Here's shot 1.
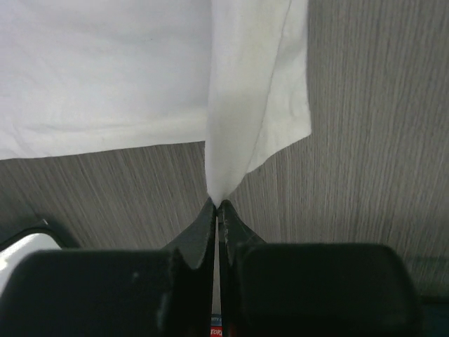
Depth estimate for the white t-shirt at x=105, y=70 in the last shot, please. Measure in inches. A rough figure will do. About 9in.
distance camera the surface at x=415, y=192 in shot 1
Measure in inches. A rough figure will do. About 9in.
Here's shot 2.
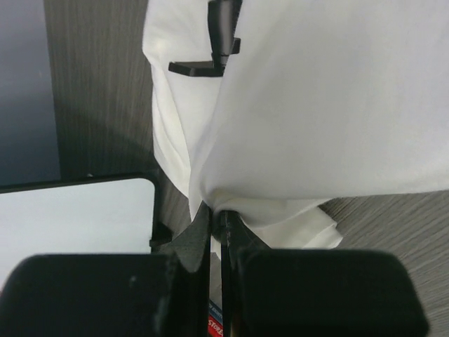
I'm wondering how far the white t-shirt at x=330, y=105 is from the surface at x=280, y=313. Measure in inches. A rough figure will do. About 6in.
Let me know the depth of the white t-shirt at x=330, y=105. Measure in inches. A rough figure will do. About 7in.
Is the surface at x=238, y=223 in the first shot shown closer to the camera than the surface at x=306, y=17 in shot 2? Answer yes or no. Yes.
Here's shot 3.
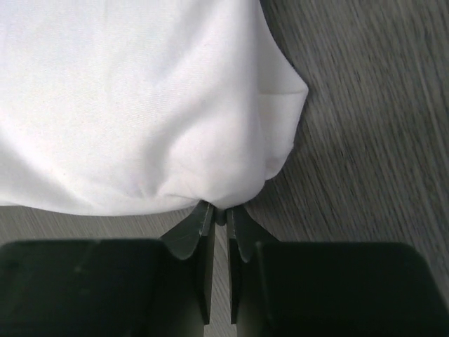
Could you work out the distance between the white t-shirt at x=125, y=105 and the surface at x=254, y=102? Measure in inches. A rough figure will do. About 3in.
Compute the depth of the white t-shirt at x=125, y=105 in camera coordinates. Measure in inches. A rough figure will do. About 6in.
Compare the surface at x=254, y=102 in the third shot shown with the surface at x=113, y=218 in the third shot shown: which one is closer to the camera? The surface at x=254, y=102 in the third shot shown.
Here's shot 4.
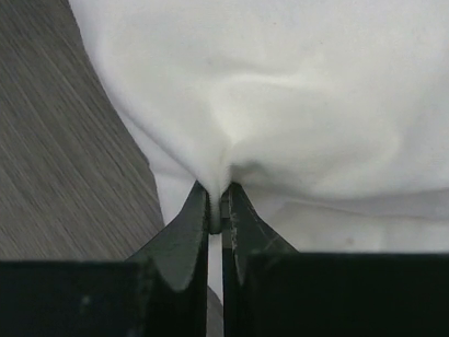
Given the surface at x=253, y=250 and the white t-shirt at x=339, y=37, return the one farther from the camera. The white t-shirt at x=339, y=37.
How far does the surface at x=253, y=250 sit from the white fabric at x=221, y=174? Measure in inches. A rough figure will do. About 2in.
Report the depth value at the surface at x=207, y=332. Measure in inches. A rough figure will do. About 8in.
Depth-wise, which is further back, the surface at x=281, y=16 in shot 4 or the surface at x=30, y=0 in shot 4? The surface at x=30, y=0 in shot 4.
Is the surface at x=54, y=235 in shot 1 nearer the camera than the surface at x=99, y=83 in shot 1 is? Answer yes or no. No.
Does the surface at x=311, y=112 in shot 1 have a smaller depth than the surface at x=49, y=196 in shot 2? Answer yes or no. Yes.
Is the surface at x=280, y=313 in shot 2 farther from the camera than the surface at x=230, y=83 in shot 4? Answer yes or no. No.
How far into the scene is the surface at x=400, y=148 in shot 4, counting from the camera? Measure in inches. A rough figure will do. About 5in.
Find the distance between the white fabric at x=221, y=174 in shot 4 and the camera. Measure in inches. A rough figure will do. About 6in.
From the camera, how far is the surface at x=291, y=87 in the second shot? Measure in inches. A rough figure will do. About 7in.
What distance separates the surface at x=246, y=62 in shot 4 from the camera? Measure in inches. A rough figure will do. About 6in.
